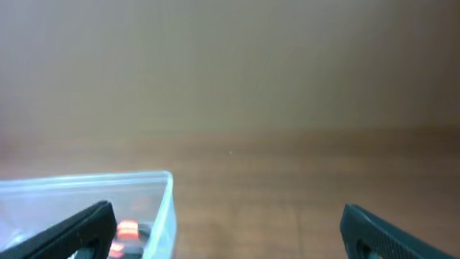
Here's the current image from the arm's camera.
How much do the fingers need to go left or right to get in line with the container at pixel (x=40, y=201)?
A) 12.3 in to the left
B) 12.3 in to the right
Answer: A
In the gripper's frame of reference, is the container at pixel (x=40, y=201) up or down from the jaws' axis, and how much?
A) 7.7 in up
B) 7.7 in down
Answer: B
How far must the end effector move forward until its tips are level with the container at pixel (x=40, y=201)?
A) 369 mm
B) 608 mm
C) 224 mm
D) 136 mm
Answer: C
